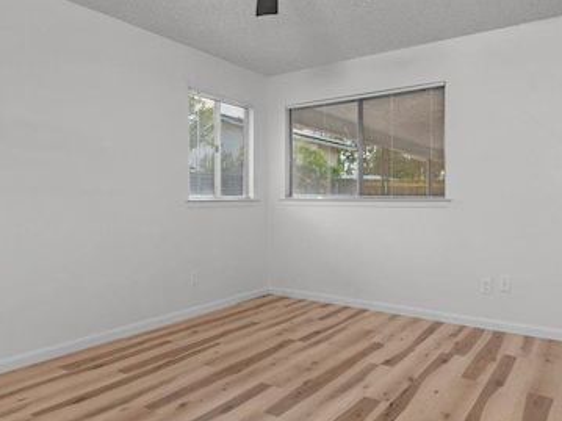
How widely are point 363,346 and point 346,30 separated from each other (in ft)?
8.43

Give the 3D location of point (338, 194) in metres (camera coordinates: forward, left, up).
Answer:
(4.61, -0.63, 0.17)

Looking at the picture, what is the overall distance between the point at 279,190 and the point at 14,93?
2681 millimetres

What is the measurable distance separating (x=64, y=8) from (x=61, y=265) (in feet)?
6.02

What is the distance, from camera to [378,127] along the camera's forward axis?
435cm

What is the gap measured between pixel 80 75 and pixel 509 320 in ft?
12.6

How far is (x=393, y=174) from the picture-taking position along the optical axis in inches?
166

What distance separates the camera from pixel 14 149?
300cm

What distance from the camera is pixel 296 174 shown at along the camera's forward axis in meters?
4.97

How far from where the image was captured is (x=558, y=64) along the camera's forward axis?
10.6 ft

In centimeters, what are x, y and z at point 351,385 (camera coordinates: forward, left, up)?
(254, -42, -102)

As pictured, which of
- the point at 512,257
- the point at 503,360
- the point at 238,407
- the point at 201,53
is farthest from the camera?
the point at 201,53

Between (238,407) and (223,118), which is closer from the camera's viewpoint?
(238,407)

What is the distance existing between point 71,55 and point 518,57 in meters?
3.45

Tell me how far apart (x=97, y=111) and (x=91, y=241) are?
0.99m

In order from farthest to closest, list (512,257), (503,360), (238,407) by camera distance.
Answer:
1. (512,257)
2. (503,360)
3. (238,407)

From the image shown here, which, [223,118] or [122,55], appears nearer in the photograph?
[122,55]

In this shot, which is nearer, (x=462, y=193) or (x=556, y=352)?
(x=556, y=352)

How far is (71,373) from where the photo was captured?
289cm

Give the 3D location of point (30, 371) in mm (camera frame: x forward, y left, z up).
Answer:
(2941, 1590, -1031)

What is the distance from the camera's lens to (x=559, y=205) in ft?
10.7

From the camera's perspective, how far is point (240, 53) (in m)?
4.31

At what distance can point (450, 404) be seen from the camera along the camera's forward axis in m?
2.26
